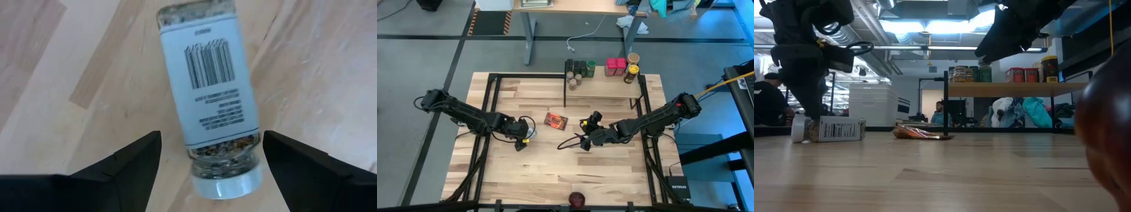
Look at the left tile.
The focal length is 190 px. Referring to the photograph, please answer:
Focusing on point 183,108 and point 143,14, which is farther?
point 143,14

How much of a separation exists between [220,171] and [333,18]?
0.145 meters

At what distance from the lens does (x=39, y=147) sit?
0.137 m

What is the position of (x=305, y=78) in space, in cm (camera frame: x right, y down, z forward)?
(8.9, -2.3, 14.6)

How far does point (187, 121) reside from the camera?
0.321 feet

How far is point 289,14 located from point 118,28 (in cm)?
12.5

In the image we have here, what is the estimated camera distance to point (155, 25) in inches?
5.32

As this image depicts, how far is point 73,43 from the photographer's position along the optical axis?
0.132 m

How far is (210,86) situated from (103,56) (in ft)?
0.278

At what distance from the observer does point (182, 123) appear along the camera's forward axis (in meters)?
0.098

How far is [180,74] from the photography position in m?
0.095

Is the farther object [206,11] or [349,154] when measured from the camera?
[349,154]

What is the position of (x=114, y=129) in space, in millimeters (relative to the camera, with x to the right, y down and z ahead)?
(-56, 16, 139)

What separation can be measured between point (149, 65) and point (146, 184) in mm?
84

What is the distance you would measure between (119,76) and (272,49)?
0.115m

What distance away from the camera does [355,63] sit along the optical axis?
0.148 metres

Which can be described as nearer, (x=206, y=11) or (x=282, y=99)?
(x=206, y=11)

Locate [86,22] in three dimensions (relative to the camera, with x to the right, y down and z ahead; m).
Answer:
(-0.072, -0.060, 0.132)

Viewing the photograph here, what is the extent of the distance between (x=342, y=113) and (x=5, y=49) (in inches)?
9.95

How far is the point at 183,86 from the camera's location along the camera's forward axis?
0.095 metres

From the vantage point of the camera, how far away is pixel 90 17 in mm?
132
